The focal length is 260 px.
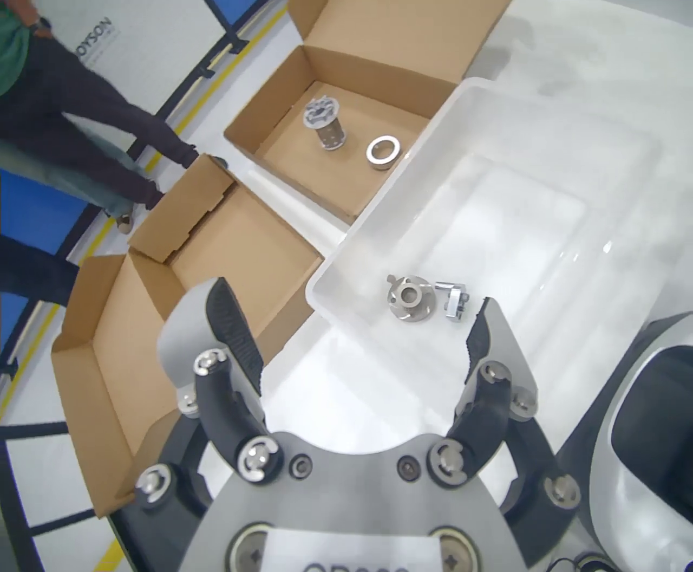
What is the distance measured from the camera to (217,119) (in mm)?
1534

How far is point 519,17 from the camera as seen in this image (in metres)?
0.359

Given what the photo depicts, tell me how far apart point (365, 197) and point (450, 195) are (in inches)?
4.46

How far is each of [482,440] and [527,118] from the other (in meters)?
0.322

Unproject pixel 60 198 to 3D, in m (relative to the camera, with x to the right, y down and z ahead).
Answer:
(-1.563, -0.492, 1.312)

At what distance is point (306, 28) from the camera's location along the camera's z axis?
1.330 feet

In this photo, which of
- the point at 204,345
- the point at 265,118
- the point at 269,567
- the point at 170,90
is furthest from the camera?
the point at 170,90

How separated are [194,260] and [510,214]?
487 millimetres

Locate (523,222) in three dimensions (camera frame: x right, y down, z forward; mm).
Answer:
(208, -75, 293)

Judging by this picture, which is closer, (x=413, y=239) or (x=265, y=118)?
(x=413, y=239)

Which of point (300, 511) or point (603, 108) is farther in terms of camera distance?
point (603, 108)

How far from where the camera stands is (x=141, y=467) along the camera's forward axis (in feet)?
1.017

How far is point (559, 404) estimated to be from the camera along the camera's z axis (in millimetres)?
239

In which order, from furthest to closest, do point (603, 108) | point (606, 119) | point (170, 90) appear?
1. point (170, 90)
2. point (603, 108)
3. point (606, 119)

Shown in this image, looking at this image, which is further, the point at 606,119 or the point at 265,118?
the point at 265,118

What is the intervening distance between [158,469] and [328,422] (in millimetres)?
273

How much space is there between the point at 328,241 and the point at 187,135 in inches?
70.42

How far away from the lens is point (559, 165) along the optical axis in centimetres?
28.0

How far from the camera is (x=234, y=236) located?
0.435 metres

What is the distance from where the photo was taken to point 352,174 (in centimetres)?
39.1

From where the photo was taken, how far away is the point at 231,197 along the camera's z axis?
45.9cm

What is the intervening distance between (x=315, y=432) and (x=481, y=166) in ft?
1.299

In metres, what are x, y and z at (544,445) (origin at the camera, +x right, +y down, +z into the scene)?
(0.061, 0.048, 0.074)
